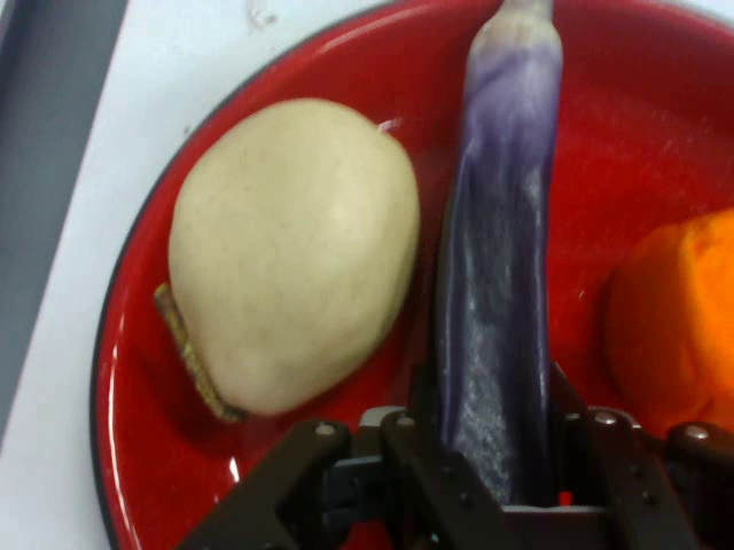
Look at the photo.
Does the eggplant at (498, 229) fall at a range of less than 0.3 m from the camera? Reply YES or NO.
YES.
Figure out the depth difference between the red plate at (642, 103) and the closer orange at (677, 322)
Measure in metres. Number only.
0.059
What depth would a depth sensor at the camera report for pixel (525, 393)? Measure in metres. Number only.
0.157
Say the depth of the pale yellow potato at (296, 251). Measure in metres. Number only.
0.183
Give me the direct distance from the pale yellow potato at (296, 251) to the eggplant at (498, 229). Measure in metres. Number only.
0.053
distance camera pixel (176, 416)
Measure in metres. Number only.
0.221
What's the camera depth reading for pixel (141, 520)? Measure in metres. Number only.
0.203
is the camera less than 0.1 m away from pixel (434, 155)
Reply YES or NO.
NO.
